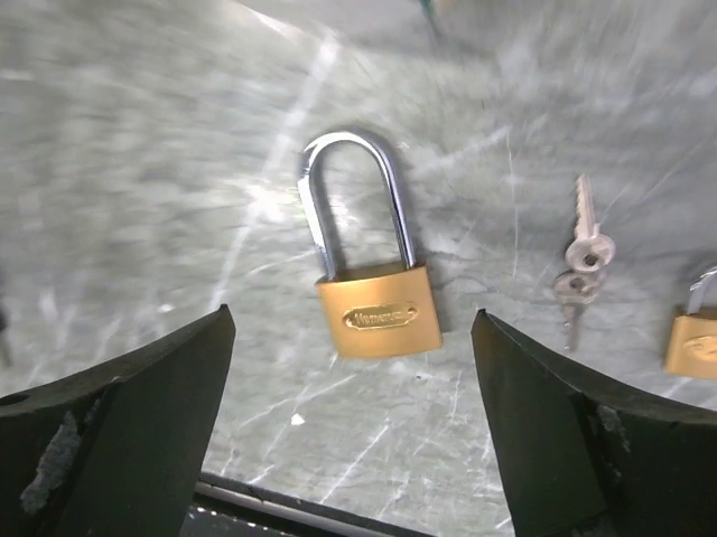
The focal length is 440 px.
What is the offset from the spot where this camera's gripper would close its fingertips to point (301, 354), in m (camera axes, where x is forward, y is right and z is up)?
(0.108, -0.032, -0.033)

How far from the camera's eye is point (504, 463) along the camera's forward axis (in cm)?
11.5

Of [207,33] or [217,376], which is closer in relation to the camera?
[217,376]

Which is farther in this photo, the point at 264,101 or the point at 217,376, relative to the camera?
the point at 264,101

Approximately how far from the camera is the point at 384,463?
0.278m

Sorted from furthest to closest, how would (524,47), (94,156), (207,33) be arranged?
1. (94,156)
2. (207,33)
3. (524,47)

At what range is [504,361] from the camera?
11.4 centimetres

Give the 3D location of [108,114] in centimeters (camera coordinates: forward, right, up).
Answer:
(22.2, -13.1, 7.7)

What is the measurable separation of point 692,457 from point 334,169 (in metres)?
0.182

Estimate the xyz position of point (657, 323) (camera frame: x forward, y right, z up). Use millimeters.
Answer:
(207, 138, -27)

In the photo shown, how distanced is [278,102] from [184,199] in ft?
0.246

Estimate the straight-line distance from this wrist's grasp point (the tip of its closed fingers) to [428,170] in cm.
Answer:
8.7

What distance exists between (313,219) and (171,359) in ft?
0.420

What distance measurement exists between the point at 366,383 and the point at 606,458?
198 millimetres

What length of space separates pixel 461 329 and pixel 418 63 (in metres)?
0.129

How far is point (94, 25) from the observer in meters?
0.205

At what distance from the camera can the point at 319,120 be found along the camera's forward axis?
0.202 meters

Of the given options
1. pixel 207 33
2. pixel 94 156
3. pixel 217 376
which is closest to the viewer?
pixel 217 376

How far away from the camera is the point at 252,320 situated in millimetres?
254

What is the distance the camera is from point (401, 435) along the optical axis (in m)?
0.266

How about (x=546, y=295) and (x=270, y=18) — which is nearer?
(x=270, y=18)

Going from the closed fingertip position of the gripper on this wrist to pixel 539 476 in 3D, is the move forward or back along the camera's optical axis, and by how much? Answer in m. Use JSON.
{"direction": "back", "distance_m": 0.059}

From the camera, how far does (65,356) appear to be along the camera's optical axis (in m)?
0.300

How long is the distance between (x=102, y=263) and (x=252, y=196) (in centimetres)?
11.1

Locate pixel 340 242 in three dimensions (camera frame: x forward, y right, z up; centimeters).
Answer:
(22.4, -1.4, 1.2)

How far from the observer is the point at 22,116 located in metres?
0.233

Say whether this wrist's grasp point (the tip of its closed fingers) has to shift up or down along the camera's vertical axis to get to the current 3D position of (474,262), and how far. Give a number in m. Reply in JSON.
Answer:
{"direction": "up", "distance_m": 0.020}
